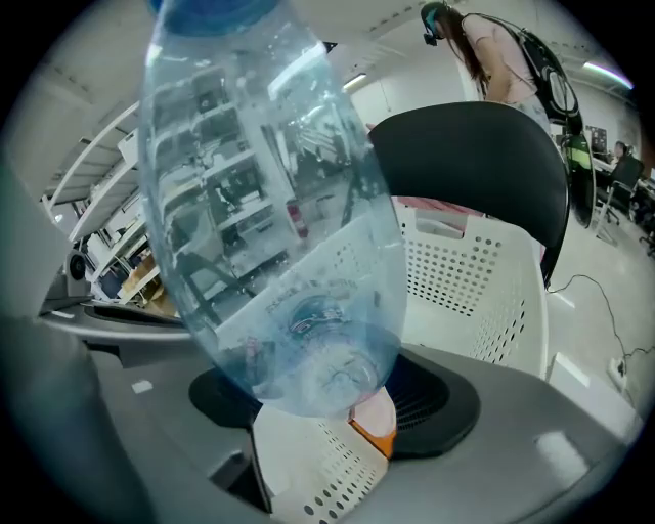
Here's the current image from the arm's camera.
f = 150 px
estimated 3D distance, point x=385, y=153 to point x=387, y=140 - 0.03 metres
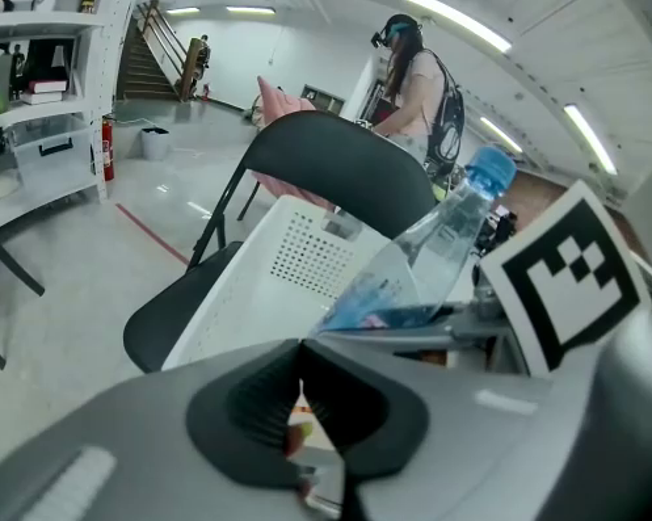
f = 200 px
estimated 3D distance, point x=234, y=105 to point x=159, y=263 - 4.52 metres
